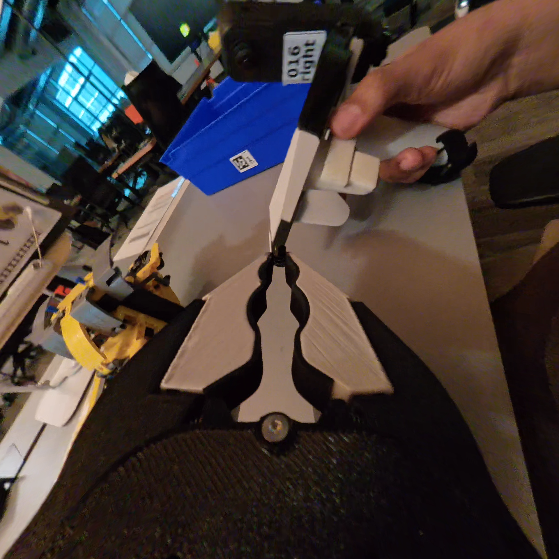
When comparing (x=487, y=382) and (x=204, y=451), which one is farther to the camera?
(x=487, y=382)

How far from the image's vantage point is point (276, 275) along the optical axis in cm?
25.7

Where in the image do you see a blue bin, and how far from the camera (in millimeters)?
(239,133), 341 millimeters

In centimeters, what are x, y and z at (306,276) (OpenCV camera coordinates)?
(1.3, -0.1, 11.2)

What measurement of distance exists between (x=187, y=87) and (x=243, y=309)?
10.786ft

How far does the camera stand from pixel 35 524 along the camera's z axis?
4.2cm

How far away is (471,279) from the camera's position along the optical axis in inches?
6.02

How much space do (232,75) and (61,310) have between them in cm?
25.5

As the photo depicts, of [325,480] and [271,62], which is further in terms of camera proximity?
[271,62]

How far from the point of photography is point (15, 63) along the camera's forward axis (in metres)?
4.692

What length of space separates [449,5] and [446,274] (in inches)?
117.31

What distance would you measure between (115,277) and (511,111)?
1.678 metres

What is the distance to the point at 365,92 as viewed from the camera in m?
0.137

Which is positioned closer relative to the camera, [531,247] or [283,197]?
[283,197]

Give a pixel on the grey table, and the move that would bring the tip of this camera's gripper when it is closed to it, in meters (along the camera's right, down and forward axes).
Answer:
(393, 287), offset (0.087, 0.021, 0.026)

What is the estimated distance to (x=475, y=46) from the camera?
0.138m

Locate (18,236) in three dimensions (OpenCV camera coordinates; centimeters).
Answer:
(-37.0, -6.1, 33.2)

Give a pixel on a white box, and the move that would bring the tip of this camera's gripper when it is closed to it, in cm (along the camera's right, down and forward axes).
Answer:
[151,217], offset (-35.4, -15.6, 49.6)

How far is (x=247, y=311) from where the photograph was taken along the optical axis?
0.090m

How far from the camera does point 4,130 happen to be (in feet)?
15.610
